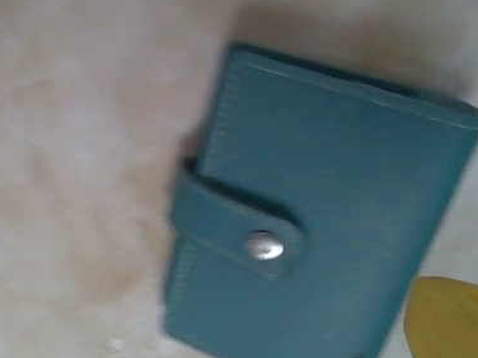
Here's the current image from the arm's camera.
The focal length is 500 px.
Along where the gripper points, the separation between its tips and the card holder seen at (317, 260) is 4.6 cm.
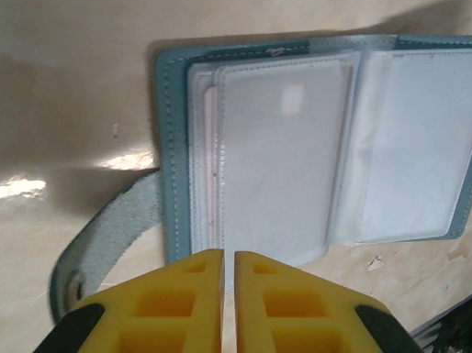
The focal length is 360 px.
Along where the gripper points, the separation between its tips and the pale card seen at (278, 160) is 4.6 cm.
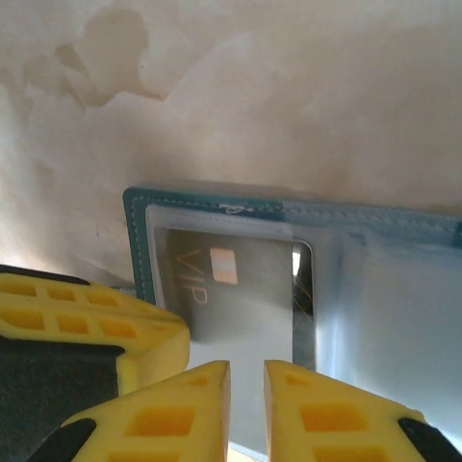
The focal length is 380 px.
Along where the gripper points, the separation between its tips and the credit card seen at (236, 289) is 2.8 cm.
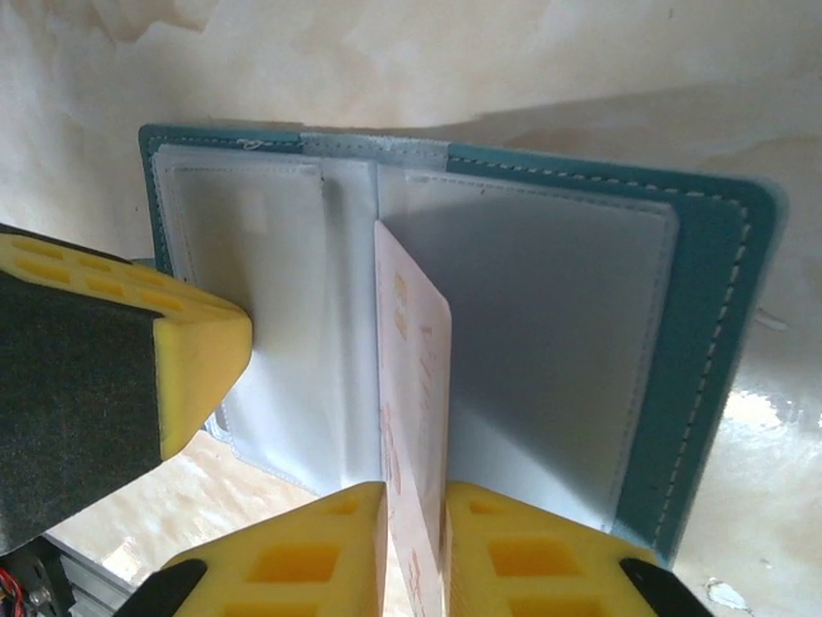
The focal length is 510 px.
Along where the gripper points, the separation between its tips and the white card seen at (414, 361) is 1.6 cm.
